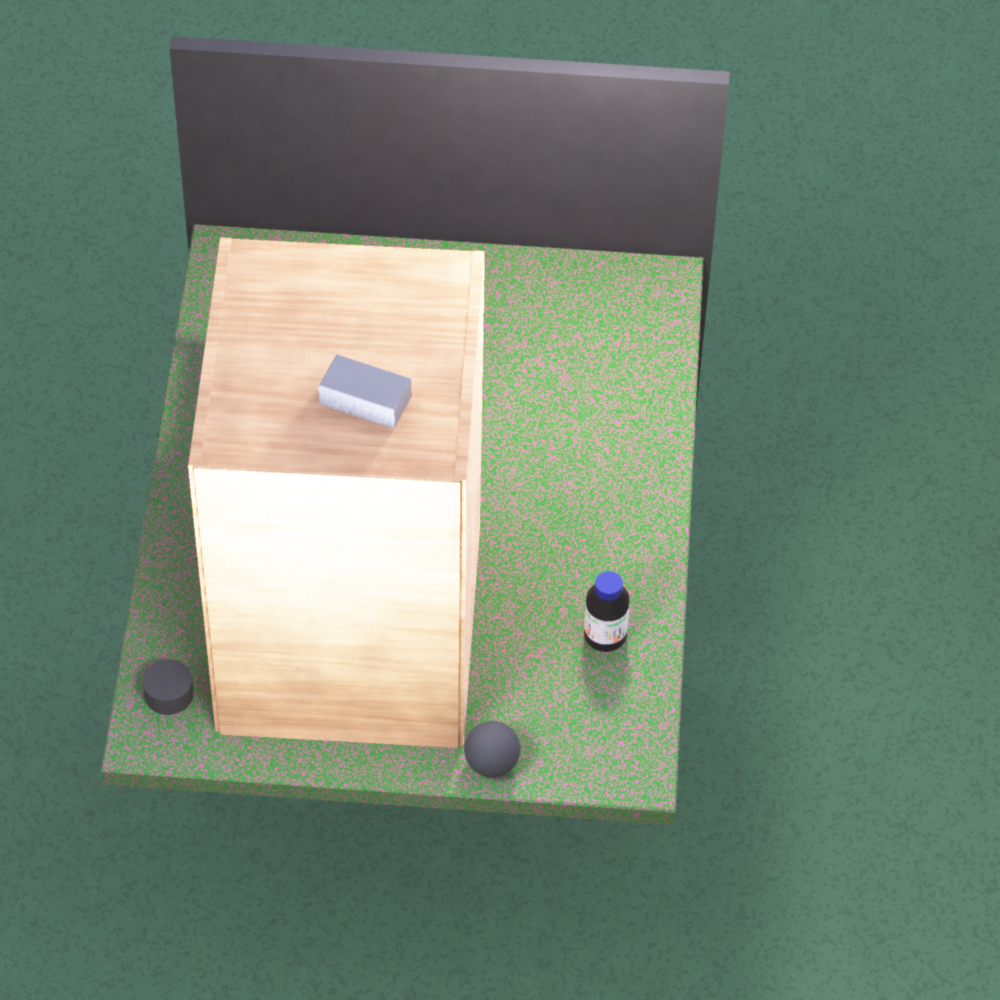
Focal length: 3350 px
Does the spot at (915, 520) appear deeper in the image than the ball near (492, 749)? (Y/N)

Y

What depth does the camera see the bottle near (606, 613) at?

365 centimeters

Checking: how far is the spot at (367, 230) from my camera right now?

406 centimeters

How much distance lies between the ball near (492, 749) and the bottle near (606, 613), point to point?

21 centimeters

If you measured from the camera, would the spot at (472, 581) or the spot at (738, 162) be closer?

the spot at (472, 581)

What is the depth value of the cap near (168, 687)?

363 centimeters

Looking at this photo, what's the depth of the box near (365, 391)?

327 centimeters

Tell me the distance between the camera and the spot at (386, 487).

325 centimeters

